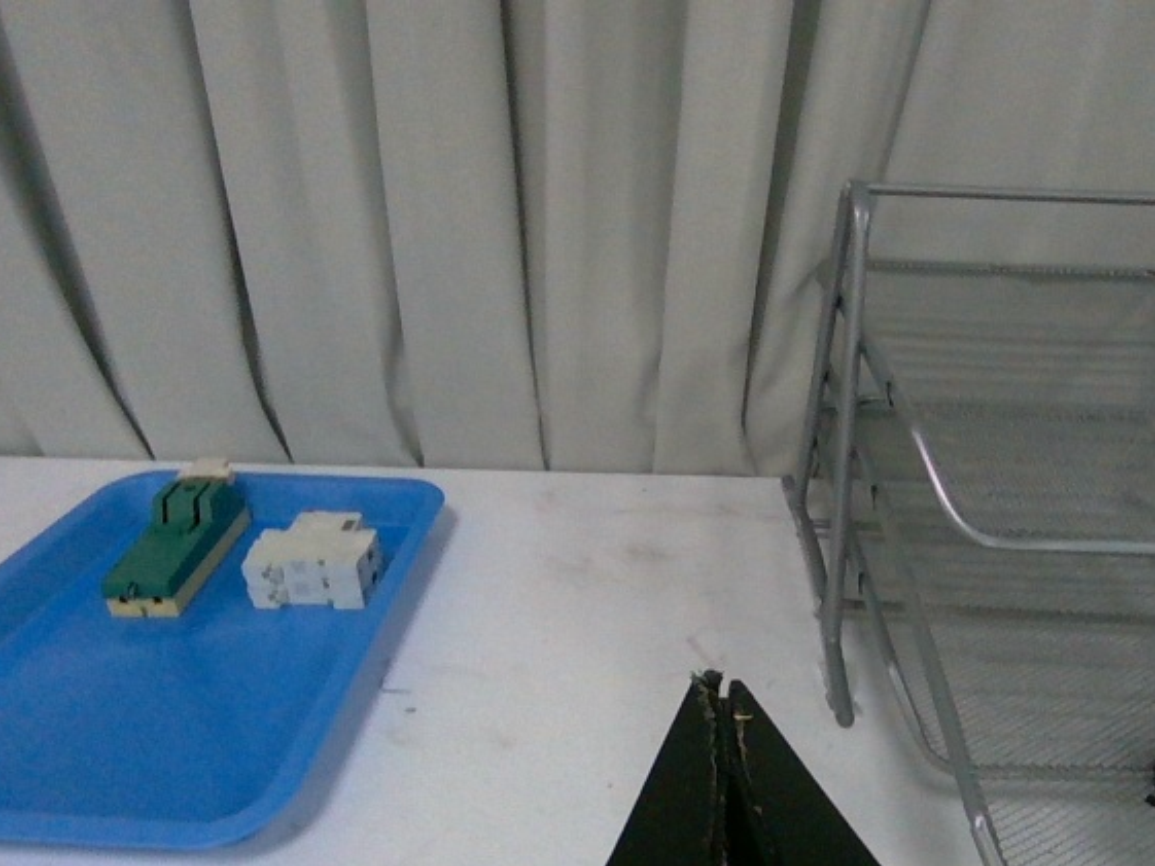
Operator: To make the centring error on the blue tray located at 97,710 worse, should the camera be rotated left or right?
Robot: right
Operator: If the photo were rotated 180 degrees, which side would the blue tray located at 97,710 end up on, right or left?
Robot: right
